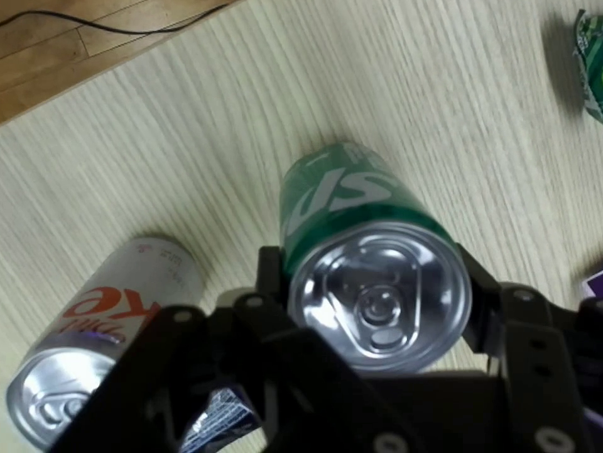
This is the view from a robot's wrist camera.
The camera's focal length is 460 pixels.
Input: What's the depth to the spot at (541, 73)?
Output: The spot at (541, 73) sits about 22.7 cm away.
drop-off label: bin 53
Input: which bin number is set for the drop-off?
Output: Bin 53
Input: From the camera's point of view, is the spot at (233, 195) or the silver can at (133, 284) farther away?
Output: The spot at (233, 195) is more distant.
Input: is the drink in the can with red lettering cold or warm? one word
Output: Unknown
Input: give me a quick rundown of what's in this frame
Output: A black gripper is around a green and silver drink can over a pale wood-grain table. A light-coloured can with orange-red lettering is at the lower left, and parts of a crumpled green item and a purple and white item show at the right edge. Wood flooring and a black cable are visible at the top left.
